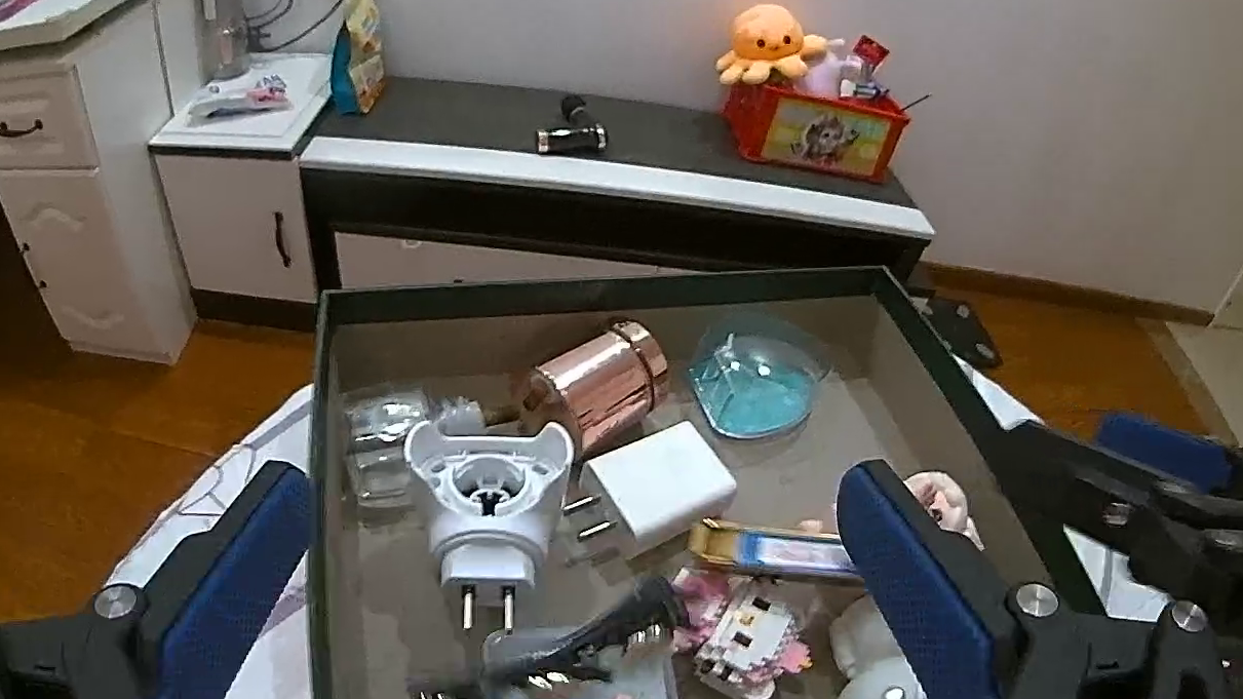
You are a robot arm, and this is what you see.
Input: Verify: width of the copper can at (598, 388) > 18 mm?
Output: Yes.
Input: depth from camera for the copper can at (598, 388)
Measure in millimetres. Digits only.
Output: 244
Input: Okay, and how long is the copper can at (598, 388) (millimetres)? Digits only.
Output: 58
